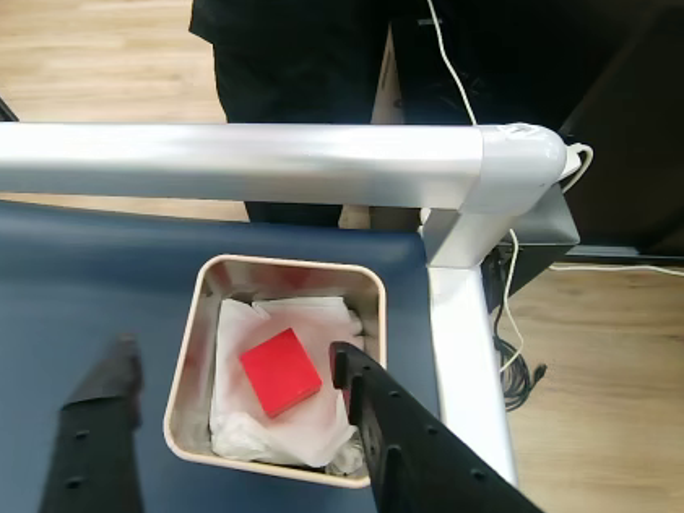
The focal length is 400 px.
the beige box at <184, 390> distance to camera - 6 inches
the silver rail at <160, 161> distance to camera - 7 inches
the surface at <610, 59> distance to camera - 25 inches
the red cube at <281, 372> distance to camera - 7 inches
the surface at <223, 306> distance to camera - 7 inches
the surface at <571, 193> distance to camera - 37 inches
